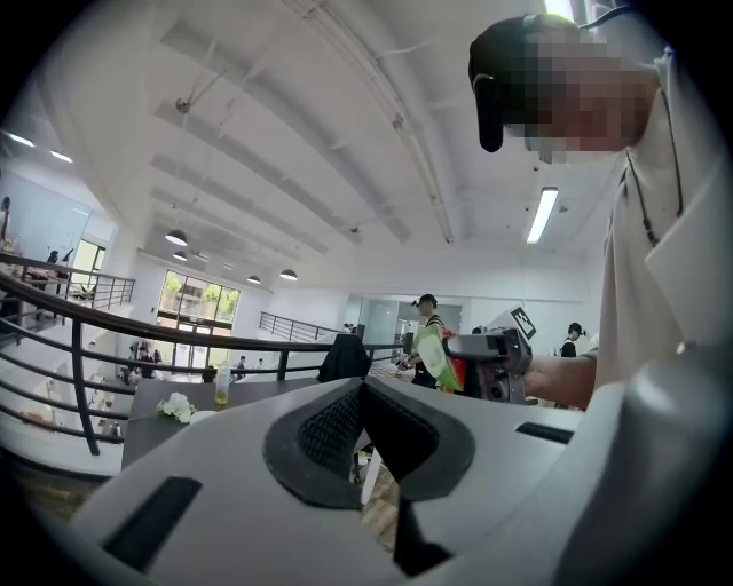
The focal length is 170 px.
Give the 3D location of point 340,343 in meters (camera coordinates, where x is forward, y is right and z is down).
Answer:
(1.537, -0.199, 0.468)

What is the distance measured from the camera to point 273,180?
291.2 cm

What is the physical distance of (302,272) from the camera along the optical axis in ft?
21.754

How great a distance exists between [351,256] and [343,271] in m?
0.541

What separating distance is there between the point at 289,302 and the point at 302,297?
76.1cm

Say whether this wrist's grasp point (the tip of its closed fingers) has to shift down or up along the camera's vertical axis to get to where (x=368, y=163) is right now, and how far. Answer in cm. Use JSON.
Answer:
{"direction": "up", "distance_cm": 212.2}

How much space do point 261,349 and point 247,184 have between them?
12.907ft

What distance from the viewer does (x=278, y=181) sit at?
3.001m

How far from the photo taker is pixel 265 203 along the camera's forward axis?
379.1 centimetres

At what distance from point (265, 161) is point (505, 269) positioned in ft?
17.145

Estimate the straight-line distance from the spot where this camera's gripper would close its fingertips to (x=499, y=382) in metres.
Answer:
0.212

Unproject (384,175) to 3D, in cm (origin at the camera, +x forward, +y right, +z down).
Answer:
(259.7, 36.3, -197.1)

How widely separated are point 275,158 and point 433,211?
315.9 cm

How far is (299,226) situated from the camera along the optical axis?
186.34 inches

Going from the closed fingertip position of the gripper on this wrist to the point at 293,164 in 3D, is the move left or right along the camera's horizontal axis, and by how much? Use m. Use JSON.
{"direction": "left", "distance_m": 1.272}

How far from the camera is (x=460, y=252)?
3.621 metres

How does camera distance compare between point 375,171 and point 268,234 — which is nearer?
point 375,171

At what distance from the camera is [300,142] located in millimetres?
2175

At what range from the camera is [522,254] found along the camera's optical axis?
2809mm

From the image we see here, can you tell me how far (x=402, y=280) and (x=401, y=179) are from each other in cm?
239.2

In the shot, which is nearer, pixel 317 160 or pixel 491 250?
pixel 317 160

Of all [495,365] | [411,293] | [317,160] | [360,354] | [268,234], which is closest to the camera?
[495,365]

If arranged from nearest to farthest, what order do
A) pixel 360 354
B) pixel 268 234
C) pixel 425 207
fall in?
1. pixel 360 354
2. pixel 425 207
3. pixel 268 234

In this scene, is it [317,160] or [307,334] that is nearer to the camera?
[317,160]

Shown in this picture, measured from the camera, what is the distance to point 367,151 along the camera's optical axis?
218.2cm

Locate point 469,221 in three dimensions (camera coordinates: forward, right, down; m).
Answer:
(2.990, 2.100, -1.408)

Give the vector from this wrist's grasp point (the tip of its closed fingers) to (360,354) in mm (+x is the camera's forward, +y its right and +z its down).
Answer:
(1579, -33, 567)
